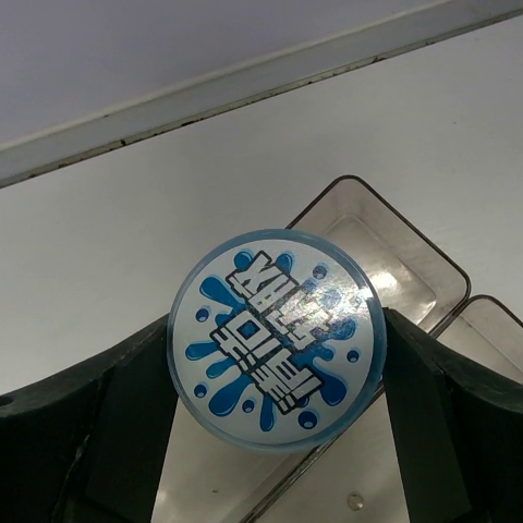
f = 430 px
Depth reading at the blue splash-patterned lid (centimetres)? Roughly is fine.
11
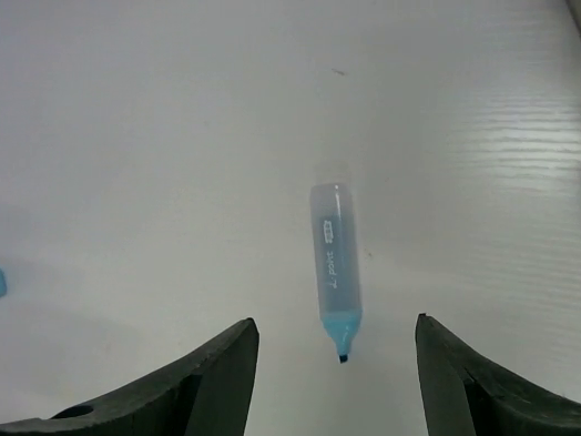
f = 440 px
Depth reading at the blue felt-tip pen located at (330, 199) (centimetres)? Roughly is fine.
26
